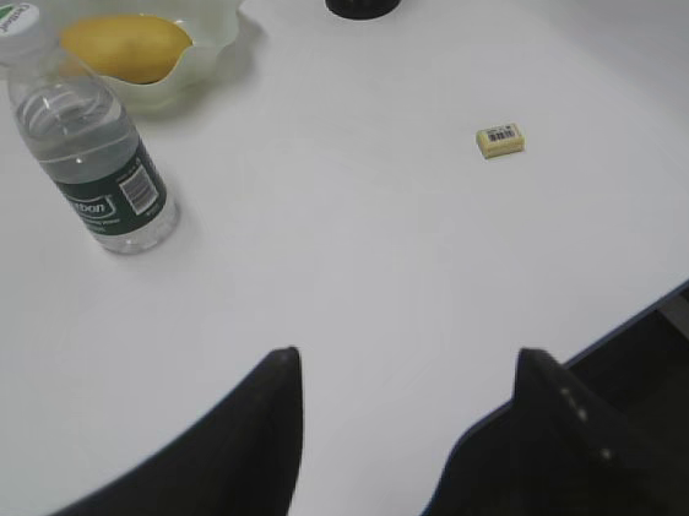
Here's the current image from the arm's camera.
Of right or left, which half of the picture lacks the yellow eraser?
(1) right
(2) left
(2)

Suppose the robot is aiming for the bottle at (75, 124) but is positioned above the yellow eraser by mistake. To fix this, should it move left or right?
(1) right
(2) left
(2)

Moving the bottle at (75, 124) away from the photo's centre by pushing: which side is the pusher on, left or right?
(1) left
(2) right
(2)

